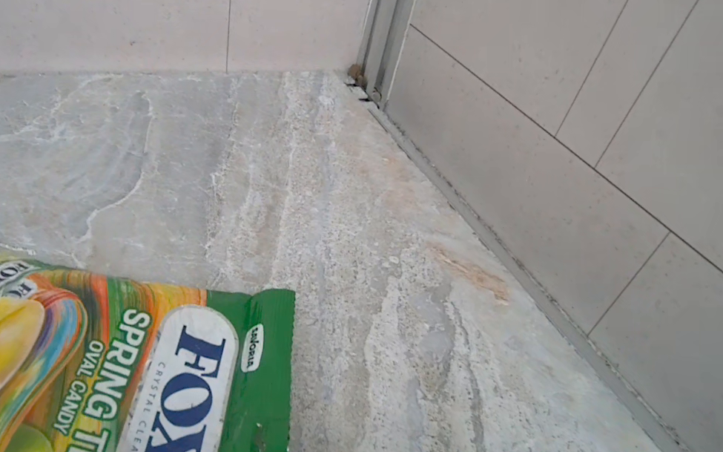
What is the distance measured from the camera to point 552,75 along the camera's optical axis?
36.9cm

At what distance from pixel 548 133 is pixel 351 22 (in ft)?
0.778

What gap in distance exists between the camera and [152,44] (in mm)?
429

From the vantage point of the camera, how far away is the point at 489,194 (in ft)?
1.404

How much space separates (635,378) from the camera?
0.338 metres

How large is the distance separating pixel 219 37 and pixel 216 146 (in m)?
0.155

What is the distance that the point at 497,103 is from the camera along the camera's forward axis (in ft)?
1.354

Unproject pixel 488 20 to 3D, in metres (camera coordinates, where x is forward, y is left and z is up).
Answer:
(0.414, -0.096, 0.150)

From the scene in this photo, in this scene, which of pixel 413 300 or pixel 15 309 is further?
pixel 413 300

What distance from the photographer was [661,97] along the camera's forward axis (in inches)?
12.17

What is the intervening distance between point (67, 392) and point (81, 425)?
1.4 cm

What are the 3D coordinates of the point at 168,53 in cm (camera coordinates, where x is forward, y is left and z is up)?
(44.0, 17.9, 14.6)

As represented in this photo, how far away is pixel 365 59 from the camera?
0.532m

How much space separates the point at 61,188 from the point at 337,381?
197 millimetres

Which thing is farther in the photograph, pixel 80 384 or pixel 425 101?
pixel 425 101

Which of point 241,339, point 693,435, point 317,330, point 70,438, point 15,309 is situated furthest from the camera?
point 693,435

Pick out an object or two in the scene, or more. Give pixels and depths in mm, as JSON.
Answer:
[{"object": "green packet", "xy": [84, 416], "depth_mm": 169}]

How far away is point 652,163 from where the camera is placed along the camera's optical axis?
12.46 inches
